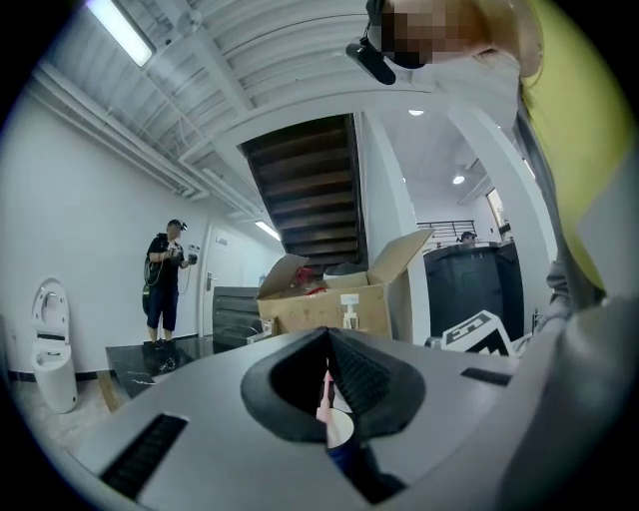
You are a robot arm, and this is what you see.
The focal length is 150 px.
Q1. Measure how far the spot at pixel column 209, row 207 and the spot at pixel column 230, row 174 are from each other.
A: 1.26 m
B: 0.88 m
C: 1.81 m
D: 2.59 m
A1. B

Q2. Measure how far the spot at pixel column 422, row 175 and the spot at pixel column 319, row 206 are from each other.
A: 4.78 m
B: 8.49 m
C: 2.69 m
A2. A

Q3. Measure how far the spot at pixel column 358, row 229 and the spot at pixel column 310, row 117 are from each other.
A: 7.25 m
B: 3.34 m
C: 1.54 m
A3. C

Q4. I want the depth gap: how far behind the spot at pixel column 230, row 174 is the spot at pixel column 209, row 207?
A: 0.24 m
B: 0.41 m
C: 0.71 m
D: 1.22 m
A4. B

Q5. Of the spot at pixel column 310, row 117 and the spot at pixel column 319, row 206, which has the smaller depth?
A: the spot at pixel column 319, row 206
B: the spot at pixel column 310, row 117
A5. B

Q6. Estimate the distance from the camera to the spot at pixel column 422, row 175.
A: 6.50 m
B: 4.34 m
C: 1.94 m
D: 2.90 m
A6. B

Q7. depth of the spot at pixel column 358, row 229
A: 2.17 m
B: 1.04 m
A7. A

